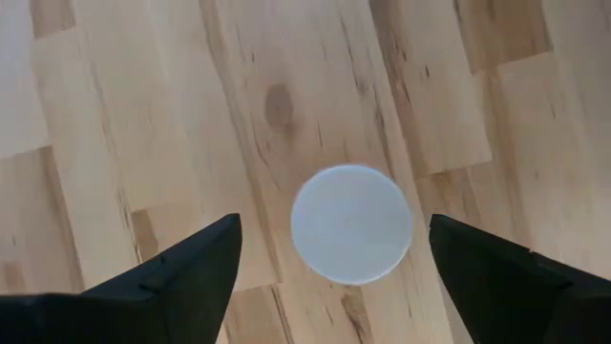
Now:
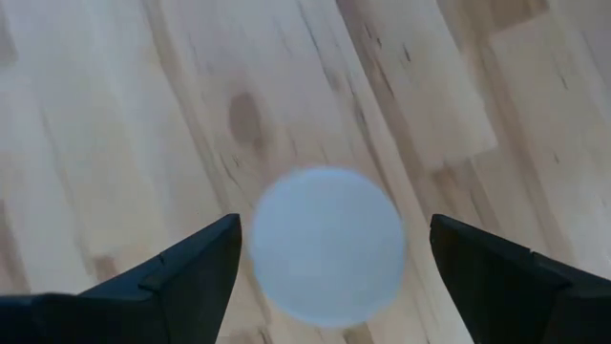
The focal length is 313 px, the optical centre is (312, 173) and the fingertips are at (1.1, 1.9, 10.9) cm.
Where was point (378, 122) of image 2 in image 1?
[394, 126]
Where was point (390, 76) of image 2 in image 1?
[410, 88]
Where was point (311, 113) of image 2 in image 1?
[338, 110]
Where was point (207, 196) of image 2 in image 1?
[239, 173]
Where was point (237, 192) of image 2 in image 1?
[265, 171]
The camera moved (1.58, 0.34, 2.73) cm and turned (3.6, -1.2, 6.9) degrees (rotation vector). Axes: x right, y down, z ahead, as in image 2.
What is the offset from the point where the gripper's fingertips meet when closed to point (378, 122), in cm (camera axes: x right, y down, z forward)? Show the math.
Match in image 1: (394, 126)
Lens distortion: small
Without the rotation = (394, 126) rotated by (-3.6, 1.2, -6.9) degrees = (395, 136)
Shift in x = 395 - 378 = 17 px
Pixels from centre = 395 - 312 = 83 px
Depth = (focal length * move right - pixels from centre * move ahead) / shift = (313 * 1.58 - 83 * 2.73) / 17 = (494.54 - 226.59) / 17 = 267.95 / 17 = 15.8 cm
Right of the camera = (x - centre x) * depth / focal length = (378 - 312) * 15.8 / 313 = 3.3 cm
Down from the camera = (y - centre y) * depth / focal length = (122 - 173) * 15.8 / 313 = -2.6 cm
From the fingertips = (right, down, depth) - fingertips = (3.3, -2.6, 15.8) - (1.1, 1.9, 10.9) = (2.2, -4.5, 4.9) cm
Between the fingers? no
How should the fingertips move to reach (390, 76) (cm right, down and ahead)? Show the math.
Match in image 1: (410, 88)
Lens distortion: small
Without the rotation = (410, 88) rotated by (-3.6, 1.2, -6.9) degrees = (406, 97)
Shift in y = 97 - 76 = 21 px
Pixels from centre = 97 - 173 = -76 px
Depth = (focal length * move down - pixels from centre * move ahead) / shift = (313 * 0.34 - (-76) * 2.73) / 21 = (106.42 - (-207.48)) / 21 = 313.9 / 21 = 14.9 cm
Right of the camera = (x - centre x) * depth / focal length = (390 - 312) * 14.9 / 313 = 3.7 cm
Down from the camera = (y - centre y) * depth / focal length = (76 - 173) * 14.9 / 313 = -4.6 cm
From the fingertips = (right, down, depth) - fingertips = (3.7, -4.6, 14.9) - (1.1, 1.9, 10.9) = (2.6, -6.5, 4.0) cm
Between the fingers? no
